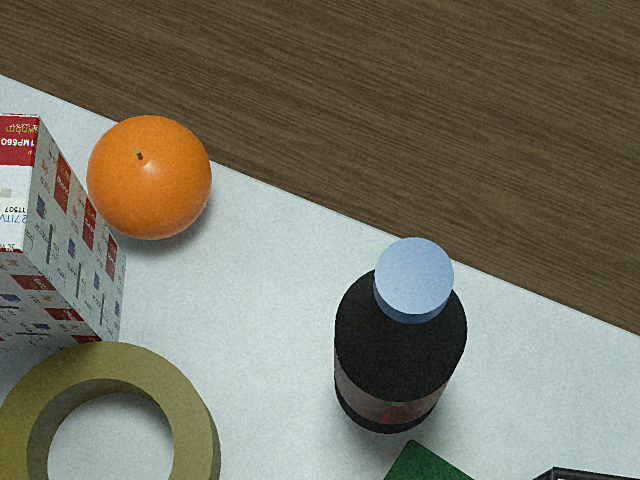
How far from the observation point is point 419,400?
56.2cm

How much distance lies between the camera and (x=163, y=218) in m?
0.654

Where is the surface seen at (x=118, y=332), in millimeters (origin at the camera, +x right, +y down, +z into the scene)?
(-114, 52, 682)

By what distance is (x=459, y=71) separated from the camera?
1.723 metres

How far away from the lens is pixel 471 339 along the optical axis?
0.682 m

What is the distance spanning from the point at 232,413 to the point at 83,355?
3.65 inches

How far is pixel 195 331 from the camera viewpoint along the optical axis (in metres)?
0.685

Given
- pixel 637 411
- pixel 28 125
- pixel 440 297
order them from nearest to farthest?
pixel 440 297
pixel 28 125
pixel 637 411

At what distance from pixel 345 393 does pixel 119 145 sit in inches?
7.14

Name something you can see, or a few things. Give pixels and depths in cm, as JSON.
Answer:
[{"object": "bottle", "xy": [398, 337], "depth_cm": 49.2}]

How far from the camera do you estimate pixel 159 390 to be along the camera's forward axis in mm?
626

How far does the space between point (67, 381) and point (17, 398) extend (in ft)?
0.088

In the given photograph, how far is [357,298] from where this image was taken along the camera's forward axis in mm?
524

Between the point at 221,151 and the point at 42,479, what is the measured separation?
3.535 feet

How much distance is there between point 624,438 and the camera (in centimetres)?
66.6

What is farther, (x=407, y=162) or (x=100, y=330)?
(x=407, y=162)

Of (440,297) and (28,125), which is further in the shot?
(28,125)

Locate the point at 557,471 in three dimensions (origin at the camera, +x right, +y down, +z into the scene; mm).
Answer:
(108, 105, 546)
